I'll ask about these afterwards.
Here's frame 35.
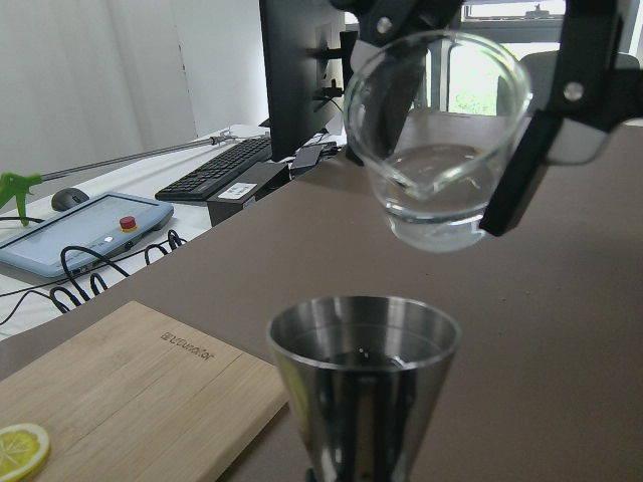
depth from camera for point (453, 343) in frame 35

Relative to the camera, point (453, 343) in frame 35 sits at a depth of 8.1 inches.

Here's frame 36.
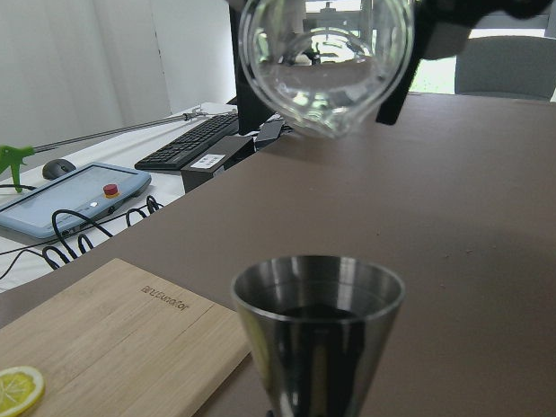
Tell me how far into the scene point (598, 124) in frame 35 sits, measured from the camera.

The distance from the camera to point (598, 124) in frame 35 is 4.6 inches.

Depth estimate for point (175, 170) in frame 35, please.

The estimated depth of point (175, 170) in frame 35 from the camera is 50.0 inches.

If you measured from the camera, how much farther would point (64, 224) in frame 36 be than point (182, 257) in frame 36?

Relative to point (182, 257) in frame 36, point (64, 224) in frame 36 is further back by 9.8 inches.

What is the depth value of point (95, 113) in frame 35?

The distance between the lens and point (95, 113) in frame 35 is 94.2 inches.

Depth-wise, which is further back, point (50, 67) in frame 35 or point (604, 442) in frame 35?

From the camera's viewpoint, the farther of point (50, 67) in frame 35 and point (604, 442) in frame 35 is point (50, 67) in frame 35.

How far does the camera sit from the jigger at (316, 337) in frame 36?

The z-distance from the camera to the jigger at (316, 337) in frame 36 is 4.0 inches.

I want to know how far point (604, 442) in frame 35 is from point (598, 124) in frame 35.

Straight-line distance, point (604, 442) in frame 35 to point (598, 124) in frame 35: 13.2 inches.

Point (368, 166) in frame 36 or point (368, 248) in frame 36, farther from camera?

Measured from the camera, the farther of point (368, 166) in frame 36 and point (368, 248) in frame 36 is point (368, 166) in frame 36.

